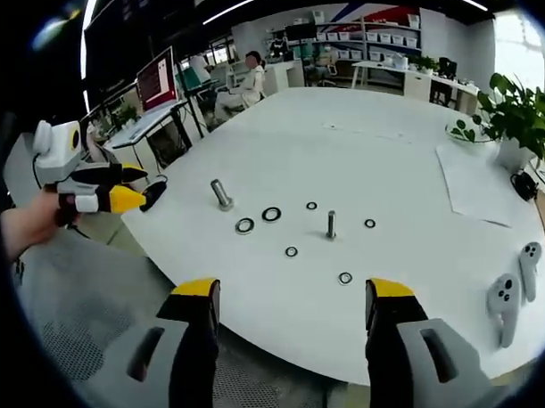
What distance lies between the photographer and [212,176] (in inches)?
19.04

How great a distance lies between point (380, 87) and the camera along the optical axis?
11.483 ft

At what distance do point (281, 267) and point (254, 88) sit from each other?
2.482m

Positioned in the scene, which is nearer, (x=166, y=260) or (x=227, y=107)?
(x=166, y=260)

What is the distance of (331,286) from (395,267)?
101mm

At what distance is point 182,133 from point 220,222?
2.395 ft

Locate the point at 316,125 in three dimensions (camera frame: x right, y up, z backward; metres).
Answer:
(0.143, 0.263, -0.577)

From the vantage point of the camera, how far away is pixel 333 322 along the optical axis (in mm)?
196

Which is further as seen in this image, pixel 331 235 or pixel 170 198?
pixel 170 198

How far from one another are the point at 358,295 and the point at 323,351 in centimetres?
8.9

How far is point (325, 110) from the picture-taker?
668 mm

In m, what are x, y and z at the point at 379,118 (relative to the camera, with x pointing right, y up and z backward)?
(0.381, 0.307, -0.549)

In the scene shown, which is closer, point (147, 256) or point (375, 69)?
point (147, 256)

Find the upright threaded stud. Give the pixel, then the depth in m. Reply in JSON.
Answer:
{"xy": [331, 224], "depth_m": 0.258}

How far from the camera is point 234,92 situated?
217.4 cm

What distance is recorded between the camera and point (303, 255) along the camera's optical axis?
27.6 cm

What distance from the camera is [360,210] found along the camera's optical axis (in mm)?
308

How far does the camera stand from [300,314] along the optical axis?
0.215 m
